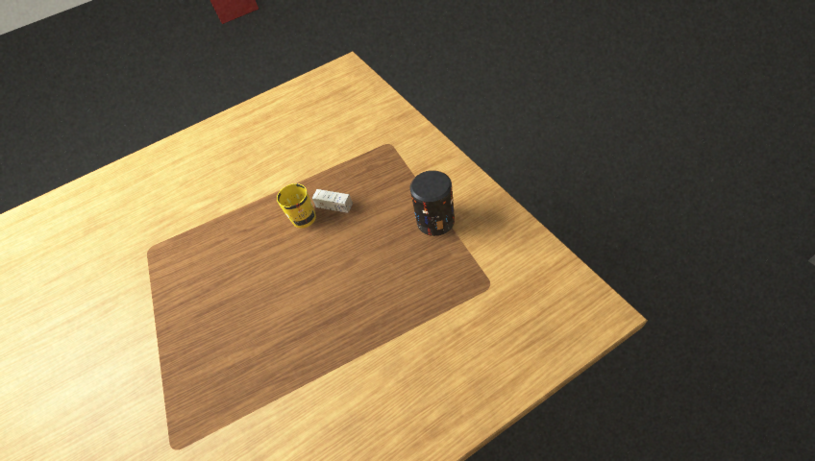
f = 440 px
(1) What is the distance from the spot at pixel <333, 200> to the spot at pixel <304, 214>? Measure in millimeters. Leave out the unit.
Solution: 65
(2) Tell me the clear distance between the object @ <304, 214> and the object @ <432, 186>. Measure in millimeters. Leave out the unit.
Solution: 208
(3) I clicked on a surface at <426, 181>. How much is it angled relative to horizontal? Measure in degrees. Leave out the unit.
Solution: 0
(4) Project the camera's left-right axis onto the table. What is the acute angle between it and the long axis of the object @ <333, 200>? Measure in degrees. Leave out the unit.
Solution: 18
